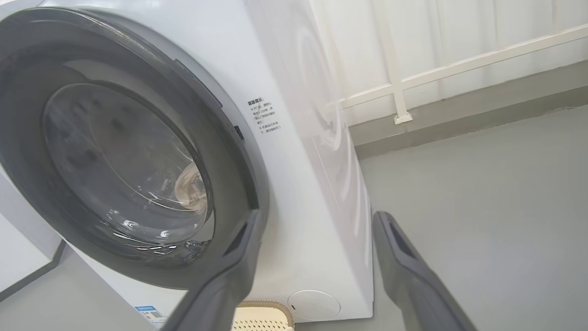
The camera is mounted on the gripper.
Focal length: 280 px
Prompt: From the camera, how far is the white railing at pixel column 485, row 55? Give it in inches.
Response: Estimated at 44.1 inches.

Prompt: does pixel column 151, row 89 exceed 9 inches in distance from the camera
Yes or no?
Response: yes

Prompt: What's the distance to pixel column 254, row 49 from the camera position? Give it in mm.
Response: It's roughly 345 millimetres from the lens.

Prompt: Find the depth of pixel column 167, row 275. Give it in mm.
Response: Close to 528 millimetres.

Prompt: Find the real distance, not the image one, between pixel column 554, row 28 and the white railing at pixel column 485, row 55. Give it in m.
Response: Roughly 0.261 metres.

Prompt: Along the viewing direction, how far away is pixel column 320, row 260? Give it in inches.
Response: Approximately 19.2 inches.

